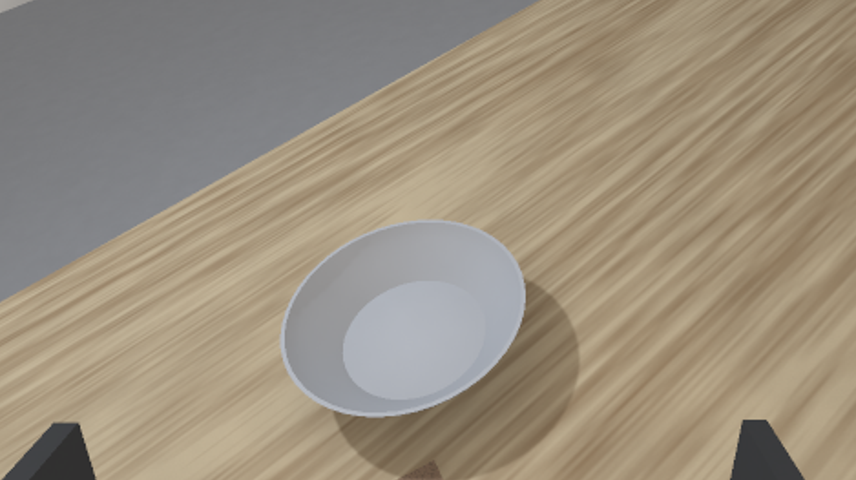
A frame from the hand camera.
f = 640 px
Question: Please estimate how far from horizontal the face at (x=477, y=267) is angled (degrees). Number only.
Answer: 47

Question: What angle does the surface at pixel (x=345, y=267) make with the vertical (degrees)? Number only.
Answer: 39

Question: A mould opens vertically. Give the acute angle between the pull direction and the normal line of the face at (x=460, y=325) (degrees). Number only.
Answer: 0

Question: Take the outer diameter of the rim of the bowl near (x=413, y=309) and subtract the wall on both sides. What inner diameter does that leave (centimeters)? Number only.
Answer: 12

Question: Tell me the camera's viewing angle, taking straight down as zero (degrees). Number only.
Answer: 48

